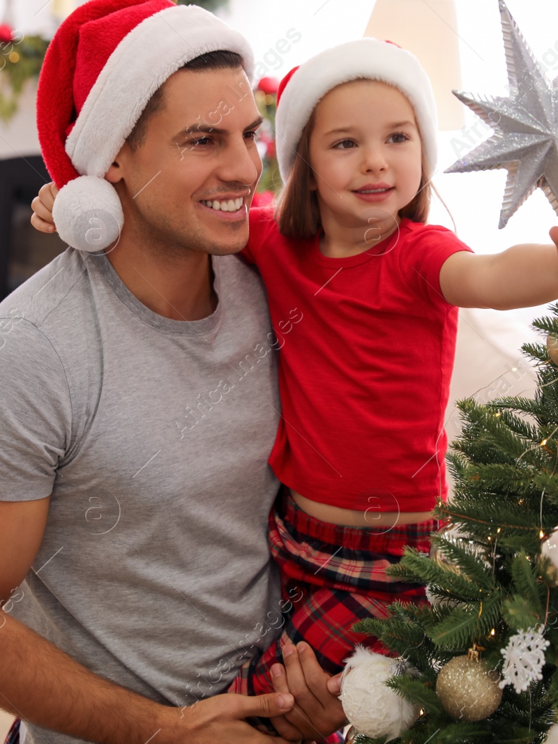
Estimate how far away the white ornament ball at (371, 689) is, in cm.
107.8
